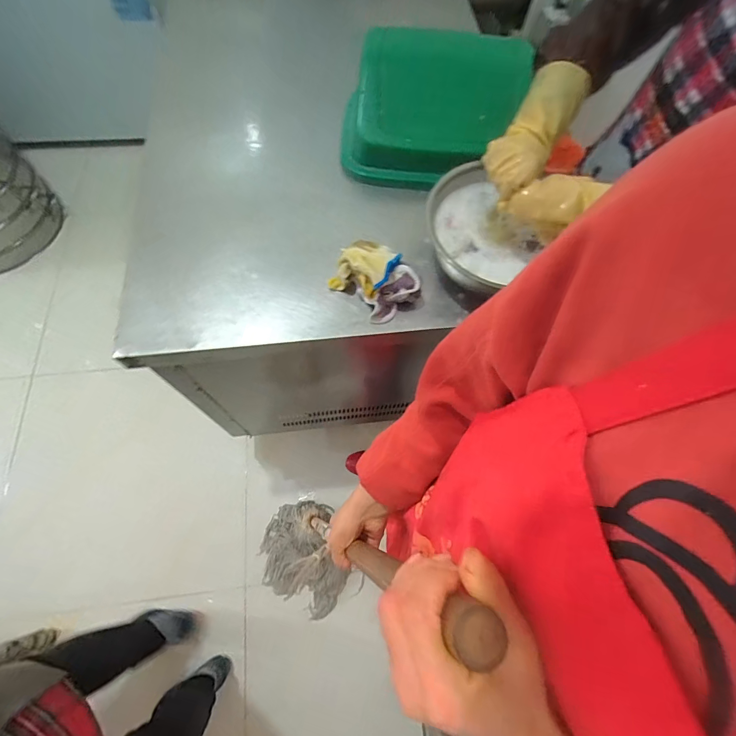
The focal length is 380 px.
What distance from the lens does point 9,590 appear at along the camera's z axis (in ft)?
3.62

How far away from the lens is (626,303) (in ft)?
0.56

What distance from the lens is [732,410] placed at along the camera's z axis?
0.460 feet

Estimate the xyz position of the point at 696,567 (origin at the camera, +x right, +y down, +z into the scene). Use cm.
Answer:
(12.8, 7.7, 14.8)

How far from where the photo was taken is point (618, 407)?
17.9cm

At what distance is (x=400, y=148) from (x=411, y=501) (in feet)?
1.99

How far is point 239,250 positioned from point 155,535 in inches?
44.68

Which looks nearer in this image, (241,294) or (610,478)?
(610,478)

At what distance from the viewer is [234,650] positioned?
115.7 centimetres

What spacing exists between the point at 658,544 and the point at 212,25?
1.55 meters

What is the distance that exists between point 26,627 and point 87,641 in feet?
1.57

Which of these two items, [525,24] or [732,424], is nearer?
[732,424]

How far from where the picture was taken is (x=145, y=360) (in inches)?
24.60

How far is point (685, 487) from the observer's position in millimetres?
150

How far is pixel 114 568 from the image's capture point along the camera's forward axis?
1.24 metres

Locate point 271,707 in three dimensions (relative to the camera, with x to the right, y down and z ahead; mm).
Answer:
(-284, 1004, 1128)

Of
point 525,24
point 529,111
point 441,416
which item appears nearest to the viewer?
point 441,416

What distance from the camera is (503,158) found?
529mm

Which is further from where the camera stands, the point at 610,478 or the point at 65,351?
the point at 65,351

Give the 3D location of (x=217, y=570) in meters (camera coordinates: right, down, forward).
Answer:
(-0.512, 0.689, 1.294)

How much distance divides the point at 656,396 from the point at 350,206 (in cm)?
67.8

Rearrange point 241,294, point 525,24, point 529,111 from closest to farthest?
point 529,111 < point 241,294 < point 525,24

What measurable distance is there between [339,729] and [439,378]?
4.340 ft
